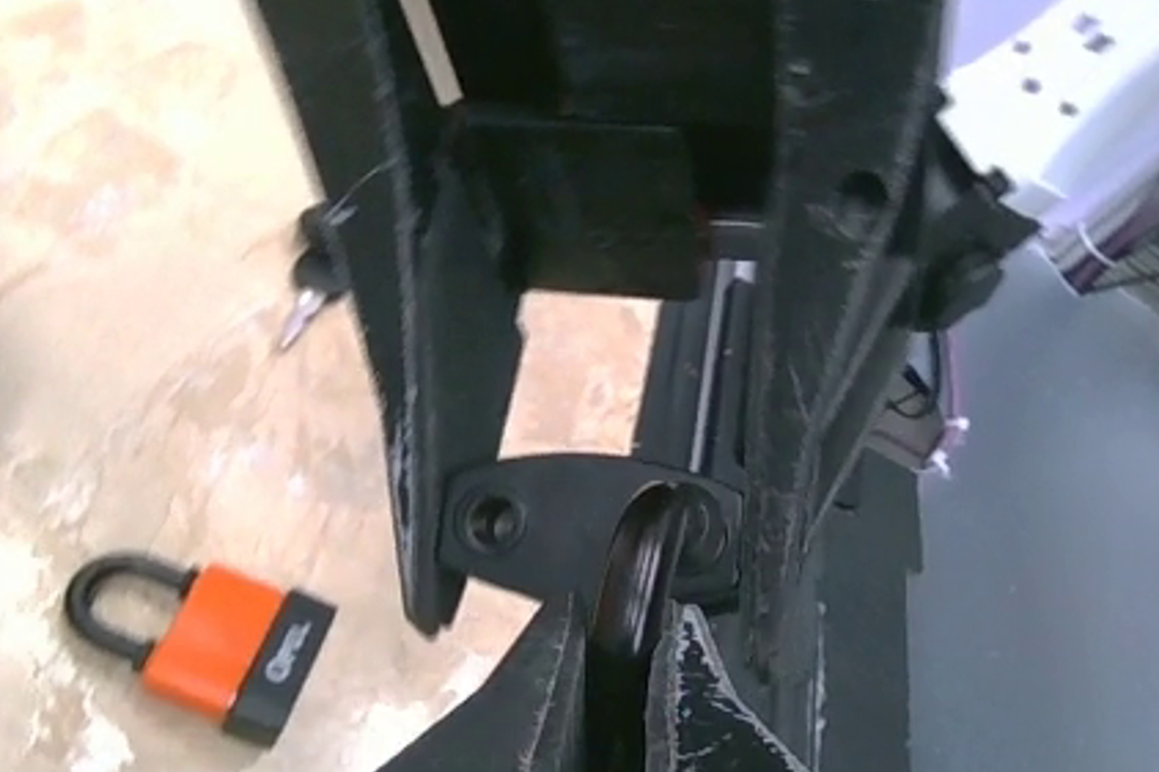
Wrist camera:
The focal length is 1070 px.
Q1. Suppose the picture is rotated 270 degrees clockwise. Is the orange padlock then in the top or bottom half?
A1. bottom

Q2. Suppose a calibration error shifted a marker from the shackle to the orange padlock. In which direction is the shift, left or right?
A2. left

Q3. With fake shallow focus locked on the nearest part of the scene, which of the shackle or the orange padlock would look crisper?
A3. the shackle

